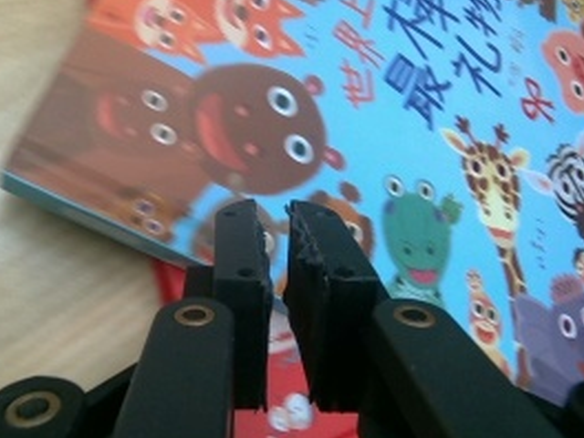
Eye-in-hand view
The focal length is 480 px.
deeper of point [253, 186] and point [507, 432]:
Point [253, 186].
more distant of point [514, 76] / point [167, 7]:
Point [514, 76].
depth diff point [503, 348] - point [144, 319]:
4.9 centimeters.
point [503, 348] to point [144, 319] dist:
12.6 centimeters.
distance from point [514, 76] to point [167, 7]:
16.9 centimeters.
est. distance point [58, 273] to point [253, 186]:
5.7 centimeters.
point [58, 273] z distance from camera:
12.0 centimeters.
